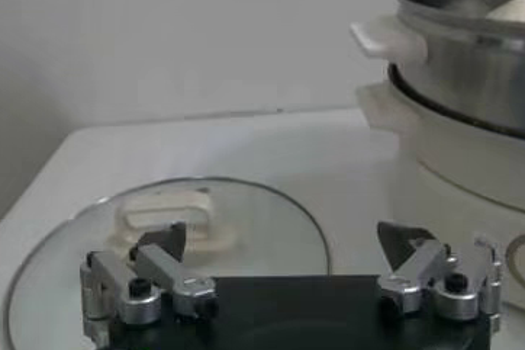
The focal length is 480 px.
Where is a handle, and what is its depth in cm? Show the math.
Pixel: (387, 41)
Endpoints: (356, 39), (424, 39)
Span in the image = 424 - 356 = 68 px
True span ≈ 5.2 cm
Distance = focal length * true span / span in the image = 480 * 5.2 / 68 = 36.7 cm
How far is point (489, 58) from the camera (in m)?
0.307
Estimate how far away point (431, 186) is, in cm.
38.5
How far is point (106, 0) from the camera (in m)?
0.671
